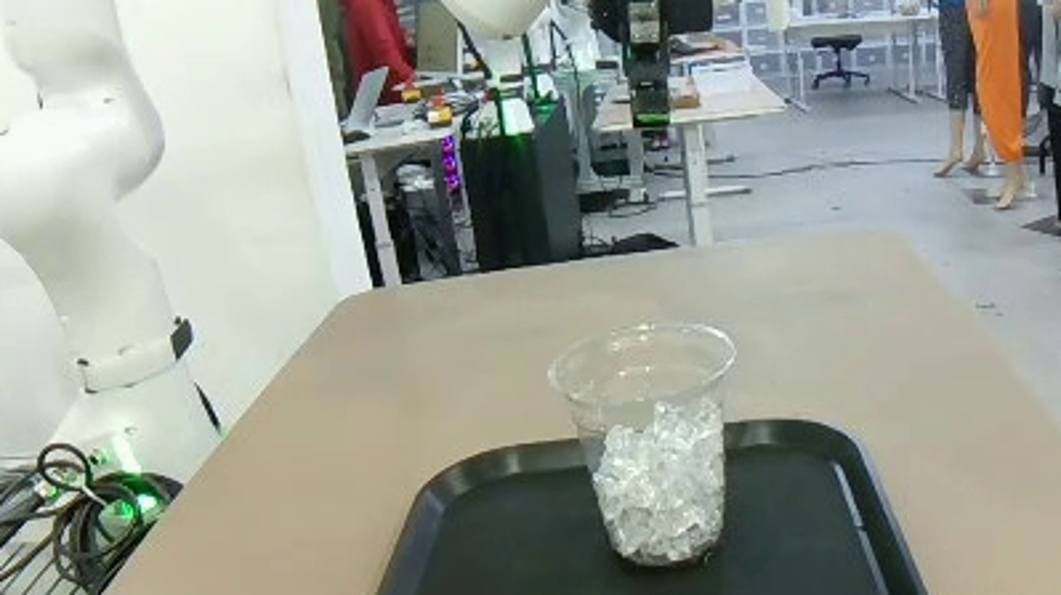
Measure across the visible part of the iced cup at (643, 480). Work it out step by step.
Real size ≈ 11.6 cm
Endpoints: (643, 325), (643, 564)
Size in pixels = 564 - 325 = 239 px
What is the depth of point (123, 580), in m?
0.52
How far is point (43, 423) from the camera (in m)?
2.12
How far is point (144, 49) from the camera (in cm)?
171.1
